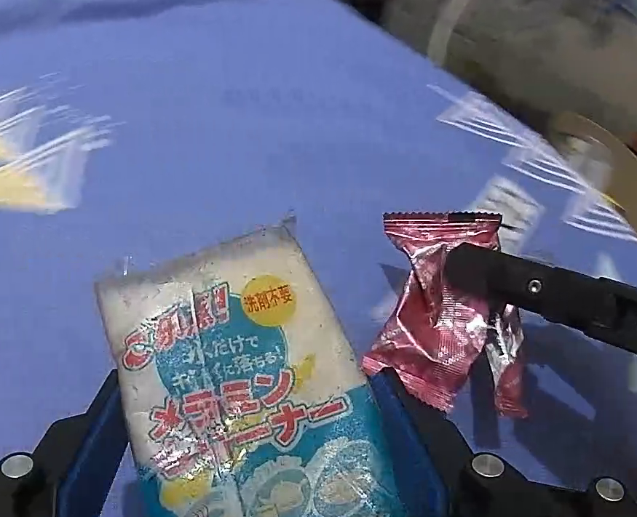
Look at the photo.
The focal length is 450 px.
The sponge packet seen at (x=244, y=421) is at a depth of 9.0 centimetres.
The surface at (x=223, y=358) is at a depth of 9.7 centimetres.
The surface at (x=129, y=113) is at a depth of 24.7 centimetres.
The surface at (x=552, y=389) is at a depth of 20.4 centimetres.
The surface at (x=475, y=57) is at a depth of 55.1 centimetres.
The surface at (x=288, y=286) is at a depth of 10.7 centimetres.
